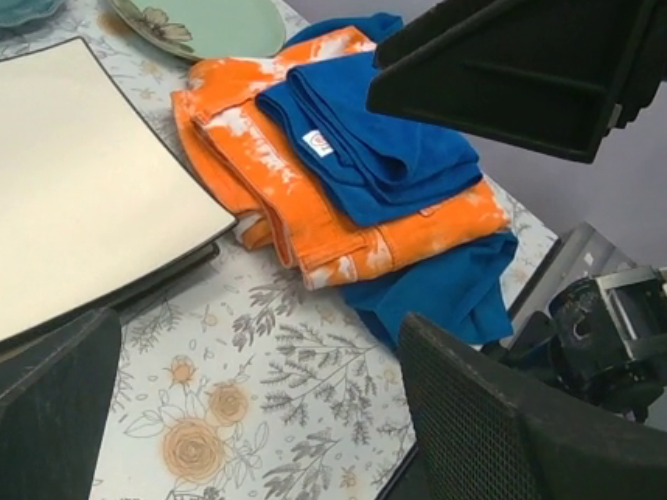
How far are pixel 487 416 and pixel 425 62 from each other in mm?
156

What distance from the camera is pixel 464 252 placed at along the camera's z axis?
0.554 metres

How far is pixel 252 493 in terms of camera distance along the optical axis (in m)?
0.378

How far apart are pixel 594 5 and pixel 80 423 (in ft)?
0.643

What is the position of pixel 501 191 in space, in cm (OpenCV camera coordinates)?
(19.1, -6.7, 72.8)

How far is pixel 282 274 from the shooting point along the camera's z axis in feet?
1.627

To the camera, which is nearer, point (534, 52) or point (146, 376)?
point (534, 52)

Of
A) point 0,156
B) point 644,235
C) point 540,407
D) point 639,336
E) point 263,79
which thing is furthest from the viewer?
point 644,235

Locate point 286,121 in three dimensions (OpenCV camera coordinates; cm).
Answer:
(-3.9, -10.6, 50.2)

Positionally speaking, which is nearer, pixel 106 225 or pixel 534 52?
pixel 534 52

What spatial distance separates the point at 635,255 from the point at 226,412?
0.539 m

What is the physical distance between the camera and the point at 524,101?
8.69 inches

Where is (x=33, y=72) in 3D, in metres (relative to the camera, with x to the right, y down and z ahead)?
(-0.229, -0.136, 0.440)

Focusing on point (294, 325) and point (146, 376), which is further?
point (294, 325)

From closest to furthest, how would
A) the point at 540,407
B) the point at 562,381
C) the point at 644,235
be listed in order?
the point at 540,407, the point at 562,381, the point at 644,235

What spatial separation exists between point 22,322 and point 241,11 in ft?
1.601

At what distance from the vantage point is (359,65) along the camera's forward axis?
0.570m

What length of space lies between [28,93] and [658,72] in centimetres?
39.9

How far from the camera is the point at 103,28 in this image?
0.578 m

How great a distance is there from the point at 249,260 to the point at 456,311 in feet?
0.612

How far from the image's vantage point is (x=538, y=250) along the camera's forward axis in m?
0.682

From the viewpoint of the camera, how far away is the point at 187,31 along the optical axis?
62.6cm

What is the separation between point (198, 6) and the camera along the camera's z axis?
662mm
